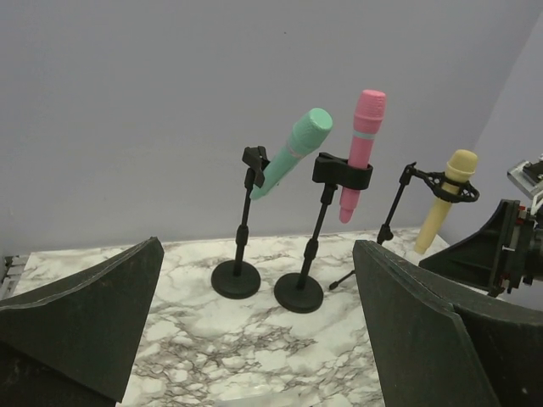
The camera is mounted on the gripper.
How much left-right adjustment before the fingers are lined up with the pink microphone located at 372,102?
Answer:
15.5 cm right
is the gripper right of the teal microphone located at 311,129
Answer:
No
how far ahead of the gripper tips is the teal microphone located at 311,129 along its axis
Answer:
Approximately 26.8 cm
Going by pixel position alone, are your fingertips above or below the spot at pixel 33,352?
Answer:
Above
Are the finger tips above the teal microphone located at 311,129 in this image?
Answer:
No
